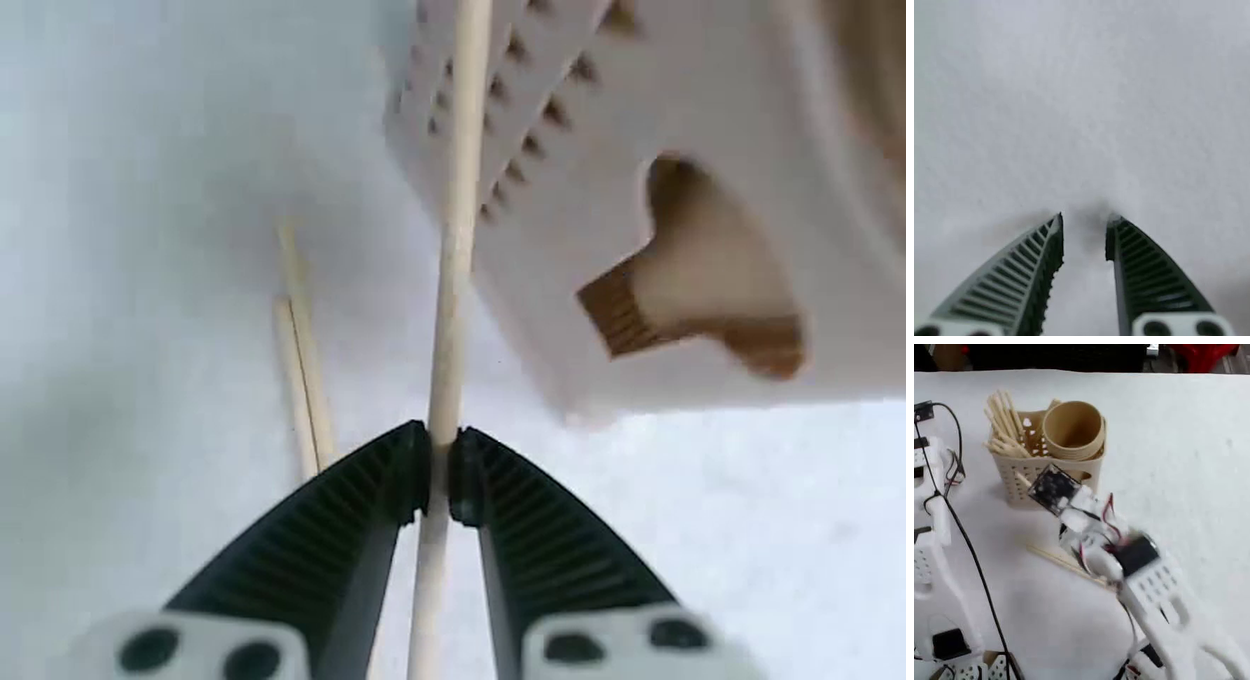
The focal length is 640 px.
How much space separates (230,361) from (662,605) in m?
0.180

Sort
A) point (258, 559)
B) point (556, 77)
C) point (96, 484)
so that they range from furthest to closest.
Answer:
point (96, 484) → point (556, 77) → point (258, 559)

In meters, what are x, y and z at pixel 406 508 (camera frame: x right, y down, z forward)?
(-0.007, 0.034, 0.125)

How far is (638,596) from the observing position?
8.6cm

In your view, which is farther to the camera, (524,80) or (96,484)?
(96,484)

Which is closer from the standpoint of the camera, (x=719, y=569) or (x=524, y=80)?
(x=524, y=80)

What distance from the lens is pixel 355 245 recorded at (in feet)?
0.800

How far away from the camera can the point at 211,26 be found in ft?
0.811

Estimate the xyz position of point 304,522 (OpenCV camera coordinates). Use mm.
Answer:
(-23, 30, 103)

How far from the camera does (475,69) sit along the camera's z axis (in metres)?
0.117

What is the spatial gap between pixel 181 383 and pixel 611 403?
14.9cm

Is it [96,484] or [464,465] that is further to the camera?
[96,484]

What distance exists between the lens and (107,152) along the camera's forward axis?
0.231 metres

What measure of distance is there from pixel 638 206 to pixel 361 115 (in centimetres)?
14.4

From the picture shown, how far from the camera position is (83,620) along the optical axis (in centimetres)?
20.6

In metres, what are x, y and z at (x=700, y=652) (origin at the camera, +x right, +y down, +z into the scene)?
(0.029, 0.036, 0.073)

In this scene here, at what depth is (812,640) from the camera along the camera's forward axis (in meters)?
0.254

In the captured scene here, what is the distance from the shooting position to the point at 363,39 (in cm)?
26.0

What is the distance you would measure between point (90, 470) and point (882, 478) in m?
0.308

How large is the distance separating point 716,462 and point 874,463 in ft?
0.244

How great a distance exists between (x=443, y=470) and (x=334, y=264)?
12.4 centimetres

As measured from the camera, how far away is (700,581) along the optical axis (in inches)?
9.79

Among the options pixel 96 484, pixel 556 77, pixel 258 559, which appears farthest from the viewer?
pixel 96 484
